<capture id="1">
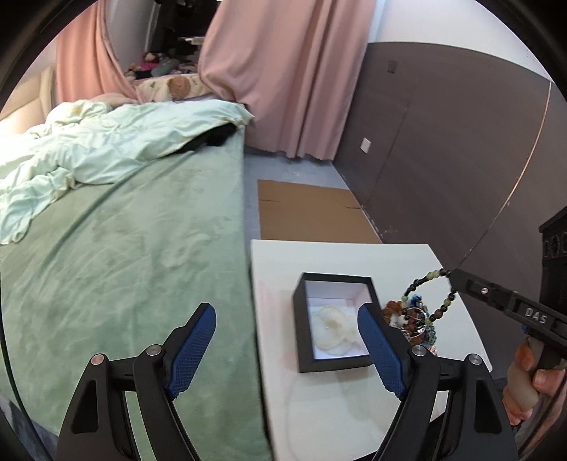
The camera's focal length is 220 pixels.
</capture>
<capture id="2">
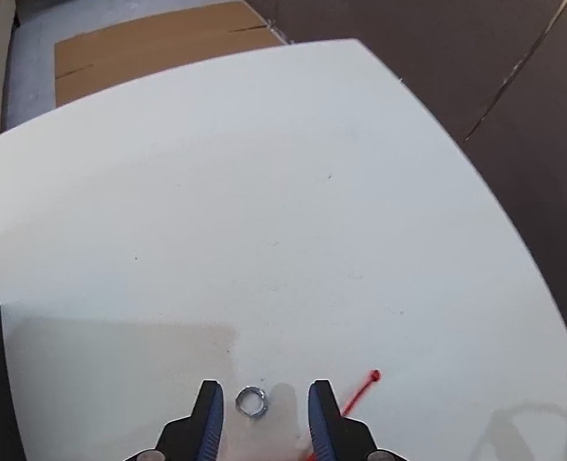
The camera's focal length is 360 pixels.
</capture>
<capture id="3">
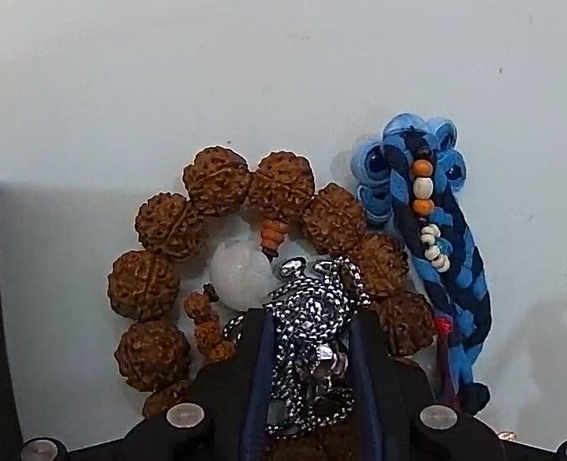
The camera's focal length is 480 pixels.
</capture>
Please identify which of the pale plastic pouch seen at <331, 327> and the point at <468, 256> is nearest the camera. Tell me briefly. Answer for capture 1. The pale plastic pouch seen at <331, 327> sits closer.
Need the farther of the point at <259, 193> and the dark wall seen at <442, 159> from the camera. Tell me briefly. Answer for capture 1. The point at <259, 193>, I'd say.
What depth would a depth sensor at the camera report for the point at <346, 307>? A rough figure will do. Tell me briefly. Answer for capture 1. About 32 cm.
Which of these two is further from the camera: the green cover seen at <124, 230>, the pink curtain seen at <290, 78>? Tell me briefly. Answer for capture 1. Farther: the pink curtain
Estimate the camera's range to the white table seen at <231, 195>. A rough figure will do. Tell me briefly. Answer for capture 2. It's about 18 cm away.
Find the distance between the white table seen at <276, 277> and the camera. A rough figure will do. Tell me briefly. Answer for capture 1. Around 34 cm.
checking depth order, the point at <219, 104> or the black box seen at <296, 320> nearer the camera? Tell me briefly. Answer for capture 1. The black box seen at <296, 320> is the nearer one.
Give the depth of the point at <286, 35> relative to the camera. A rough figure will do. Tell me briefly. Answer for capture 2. The point at <286, 35> sits about 103 cm away.
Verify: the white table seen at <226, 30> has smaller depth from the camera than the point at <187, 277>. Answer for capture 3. No
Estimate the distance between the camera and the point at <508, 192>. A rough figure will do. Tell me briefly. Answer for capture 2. Around 55 cm.
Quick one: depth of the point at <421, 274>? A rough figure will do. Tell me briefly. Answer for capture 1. I'd say 41 cm.
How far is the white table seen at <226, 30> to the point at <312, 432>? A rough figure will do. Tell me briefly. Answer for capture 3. The distance is about 13 cm.
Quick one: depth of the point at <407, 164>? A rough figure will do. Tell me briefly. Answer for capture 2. Approximately 21 cm.
